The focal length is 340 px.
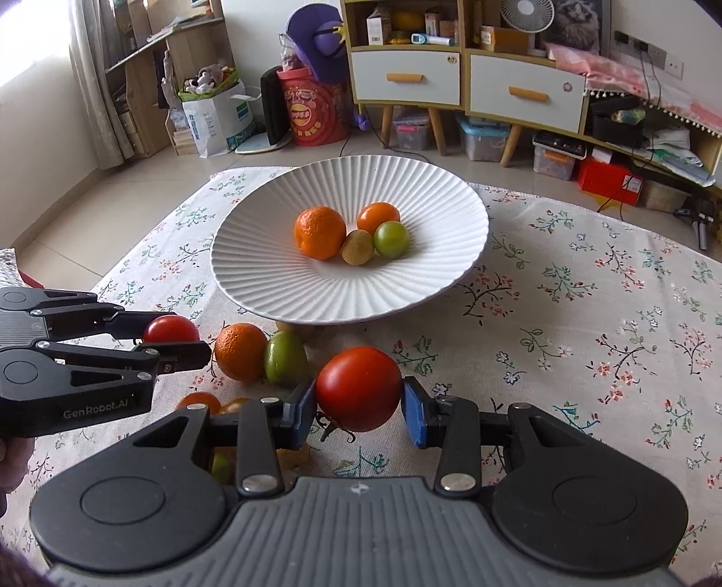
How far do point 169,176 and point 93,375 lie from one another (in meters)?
1.59

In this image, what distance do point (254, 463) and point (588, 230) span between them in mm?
331

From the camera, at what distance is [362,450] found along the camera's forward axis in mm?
168

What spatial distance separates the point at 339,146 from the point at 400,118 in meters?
0.27

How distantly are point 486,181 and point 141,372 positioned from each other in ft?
3.43

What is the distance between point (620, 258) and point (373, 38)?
1.03 meters

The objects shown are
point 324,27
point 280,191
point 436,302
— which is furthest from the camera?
point 324,27

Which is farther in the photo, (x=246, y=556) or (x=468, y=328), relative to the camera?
(x=468, y=328)

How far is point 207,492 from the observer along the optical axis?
50mm

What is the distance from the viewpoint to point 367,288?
0.22 meters

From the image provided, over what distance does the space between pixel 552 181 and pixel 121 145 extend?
2269 mm

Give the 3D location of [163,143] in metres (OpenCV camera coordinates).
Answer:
(-1.228, -1.028, 1.668)

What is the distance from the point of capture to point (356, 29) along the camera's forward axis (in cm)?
82.6

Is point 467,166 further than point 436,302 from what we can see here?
Yes

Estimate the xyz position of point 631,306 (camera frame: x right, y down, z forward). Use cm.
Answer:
(22.0, -0.1, 20.4)

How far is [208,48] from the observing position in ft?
3.89

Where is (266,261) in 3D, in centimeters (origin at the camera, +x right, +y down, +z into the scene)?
(-6.9, -3.5, 24.7)

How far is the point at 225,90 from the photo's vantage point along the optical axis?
46.14 inches

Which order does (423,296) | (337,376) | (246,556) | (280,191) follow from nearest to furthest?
(246,556) < (337,376) < (423,296) < (280,191)

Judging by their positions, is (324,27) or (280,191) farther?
(324,27)

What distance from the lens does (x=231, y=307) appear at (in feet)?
0.83

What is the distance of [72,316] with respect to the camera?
144 millimetres

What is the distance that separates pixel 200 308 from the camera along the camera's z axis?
0.26 m
